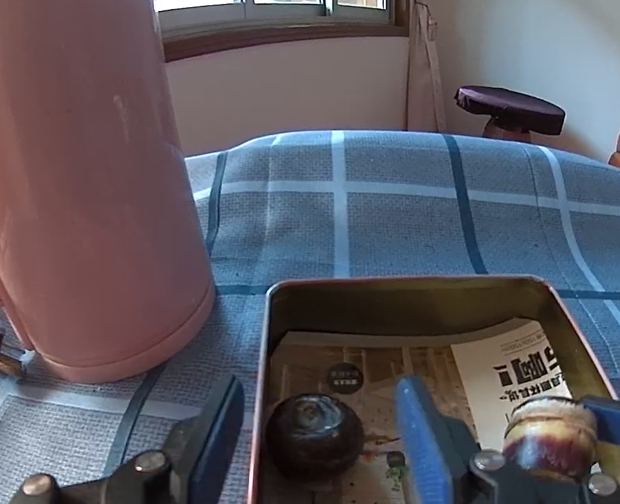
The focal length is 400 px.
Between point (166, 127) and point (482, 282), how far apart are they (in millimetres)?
186

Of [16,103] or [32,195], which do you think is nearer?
[16,103]

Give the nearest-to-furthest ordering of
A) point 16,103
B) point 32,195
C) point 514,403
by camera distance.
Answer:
1. point 16,103
2. point 32,195
3. point 514,403

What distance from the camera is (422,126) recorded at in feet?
7.51

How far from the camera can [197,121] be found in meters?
1.10

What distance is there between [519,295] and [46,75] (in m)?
0.26

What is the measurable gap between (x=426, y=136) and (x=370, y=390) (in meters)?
0.25

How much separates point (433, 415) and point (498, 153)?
0.31 meters

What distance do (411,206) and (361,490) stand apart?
0.748 feet

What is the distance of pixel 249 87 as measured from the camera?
122.8 cm

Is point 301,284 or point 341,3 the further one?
point 341,3

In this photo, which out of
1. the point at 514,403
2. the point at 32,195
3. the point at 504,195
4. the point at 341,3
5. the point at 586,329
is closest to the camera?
the point at 32,195

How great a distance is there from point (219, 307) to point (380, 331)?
10.6 cm

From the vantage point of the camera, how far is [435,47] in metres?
2.12

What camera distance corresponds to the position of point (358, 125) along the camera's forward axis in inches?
74.41

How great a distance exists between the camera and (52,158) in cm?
14.6

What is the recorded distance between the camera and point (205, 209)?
1.072 ft

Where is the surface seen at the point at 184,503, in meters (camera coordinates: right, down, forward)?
(-0.026, 0.050, 0.065)

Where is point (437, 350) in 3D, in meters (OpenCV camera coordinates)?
(0.071, 0.054, 0.207)

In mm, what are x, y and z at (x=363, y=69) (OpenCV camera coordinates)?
(253, -893, 1772)

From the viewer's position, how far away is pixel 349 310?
0.669ft

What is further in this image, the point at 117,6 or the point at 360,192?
the point at 360,192

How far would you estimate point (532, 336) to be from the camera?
195 millimetres
